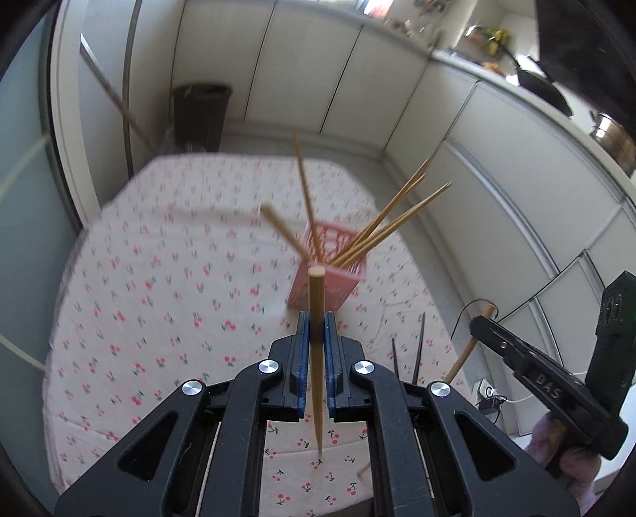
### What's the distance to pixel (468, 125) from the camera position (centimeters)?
73.7 centimeters

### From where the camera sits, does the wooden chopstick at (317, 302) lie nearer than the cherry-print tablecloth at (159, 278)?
yes

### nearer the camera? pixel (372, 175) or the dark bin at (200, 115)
the dark bin at (200, 115)

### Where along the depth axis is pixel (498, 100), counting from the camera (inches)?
22.5 inches

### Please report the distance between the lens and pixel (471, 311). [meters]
0.767 meters

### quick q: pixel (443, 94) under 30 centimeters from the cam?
no

